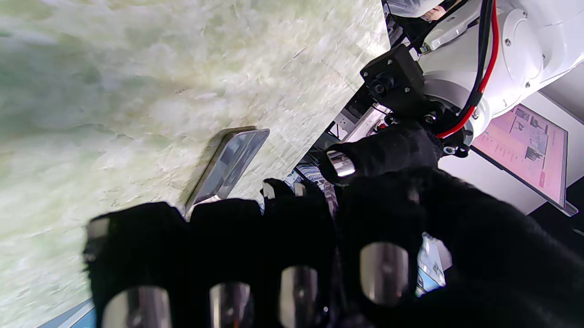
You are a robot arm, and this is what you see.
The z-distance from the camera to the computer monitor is 746 mm.
